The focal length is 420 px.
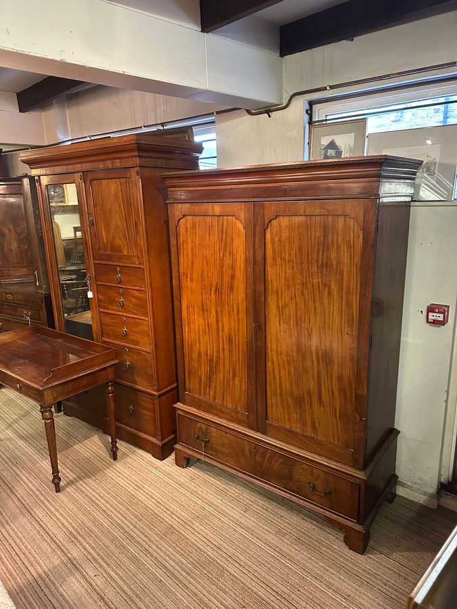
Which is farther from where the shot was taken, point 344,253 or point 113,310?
point 113,310

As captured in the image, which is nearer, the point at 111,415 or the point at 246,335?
the point at 246,335

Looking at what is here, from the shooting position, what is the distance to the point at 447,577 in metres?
0.92

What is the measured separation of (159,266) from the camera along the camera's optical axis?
2.42m

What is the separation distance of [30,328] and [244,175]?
200cm

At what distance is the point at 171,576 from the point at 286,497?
636 mm

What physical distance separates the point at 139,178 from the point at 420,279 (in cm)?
154

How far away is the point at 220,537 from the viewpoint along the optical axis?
2.01 meters

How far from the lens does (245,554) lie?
1910 millimetres

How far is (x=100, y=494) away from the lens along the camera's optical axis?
2.33 metres

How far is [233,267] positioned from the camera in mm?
2027

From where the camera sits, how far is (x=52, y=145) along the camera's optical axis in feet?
13.2

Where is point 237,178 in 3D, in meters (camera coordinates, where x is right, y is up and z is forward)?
(0.04, 0.57, 1.88)

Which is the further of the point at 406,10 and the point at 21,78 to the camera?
the point at 21,78

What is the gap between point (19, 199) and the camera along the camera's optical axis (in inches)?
129

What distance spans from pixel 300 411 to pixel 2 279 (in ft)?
9.38

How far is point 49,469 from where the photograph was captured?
2.56 m

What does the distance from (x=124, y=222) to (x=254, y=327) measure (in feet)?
3.28

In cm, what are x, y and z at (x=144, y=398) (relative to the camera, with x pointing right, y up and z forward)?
(-52, -59, 261)

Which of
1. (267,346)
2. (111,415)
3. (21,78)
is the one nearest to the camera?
(267,346)

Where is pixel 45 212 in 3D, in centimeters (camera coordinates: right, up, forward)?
(-126, 63, 286)

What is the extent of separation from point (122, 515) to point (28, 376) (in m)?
0.90

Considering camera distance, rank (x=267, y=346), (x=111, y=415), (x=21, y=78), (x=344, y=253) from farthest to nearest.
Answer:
(x=21, y=78)
(x=111, y=415)
(x=267, y=346)
(x=344, y=253)
